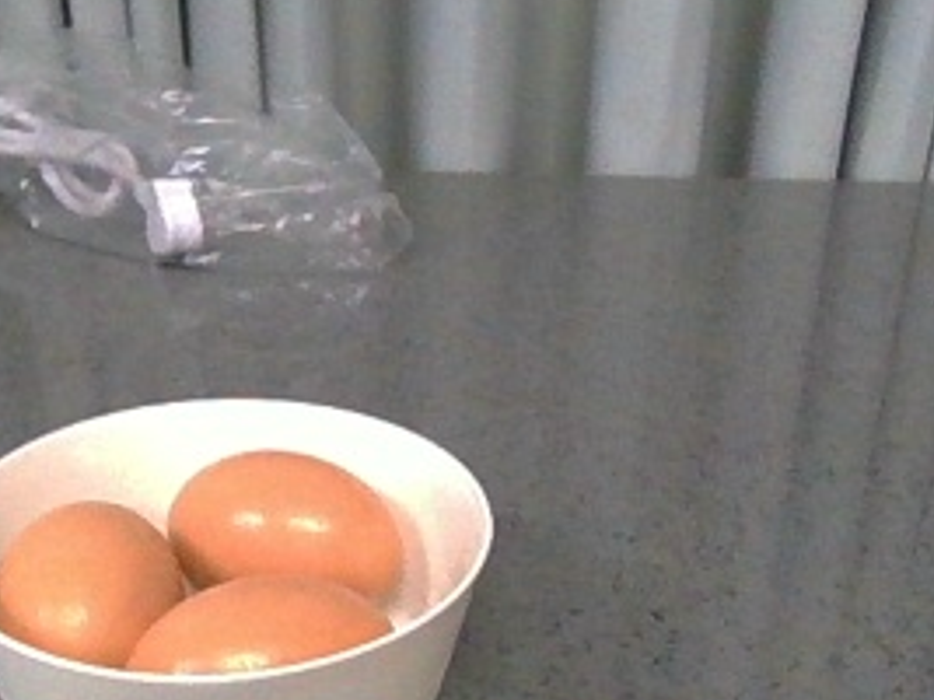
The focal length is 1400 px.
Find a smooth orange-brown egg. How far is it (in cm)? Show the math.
Pixel: (267, 621)
Edges: (141, 638), (377, 608)
Size in the image = √((377 − 141)² + (638 − 608)²) = 238 px
Physical size ≈ 4.8 cm
Distance from the camera = focal length × physical size ÷ size in the image = 1400 × 4.8 ÷ 238 = 28.2 cm
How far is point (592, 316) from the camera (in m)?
0.540
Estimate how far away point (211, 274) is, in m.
0.572
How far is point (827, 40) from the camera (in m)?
0.678
